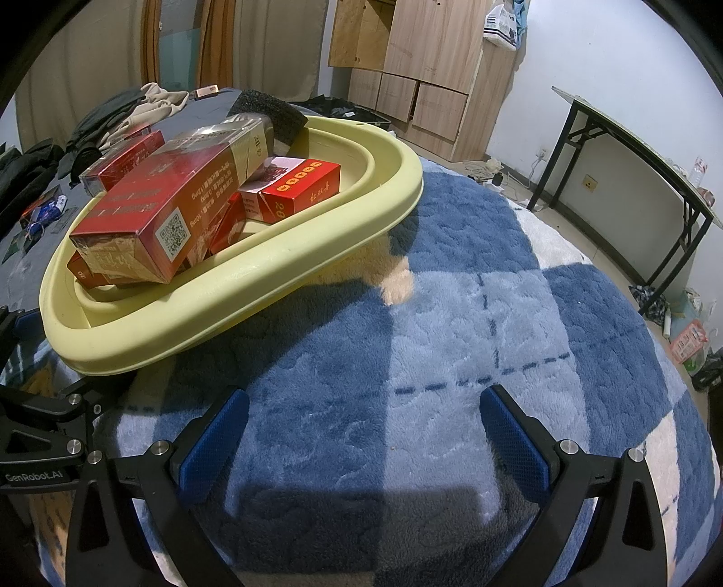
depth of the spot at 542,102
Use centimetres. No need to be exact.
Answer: 107 centimetres.
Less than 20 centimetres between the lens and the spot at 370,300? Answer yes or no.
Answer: Yes.
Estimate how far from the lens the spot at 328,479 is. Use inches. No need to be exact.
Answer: 3 inches.
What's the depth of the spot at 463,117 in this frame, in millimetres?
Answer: 1215 millimetres.
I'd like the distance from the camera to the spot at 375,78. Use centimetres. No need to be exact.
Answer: 144 centimetres.
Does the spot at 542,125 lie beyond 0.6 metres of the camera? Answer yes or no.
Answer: Yes.
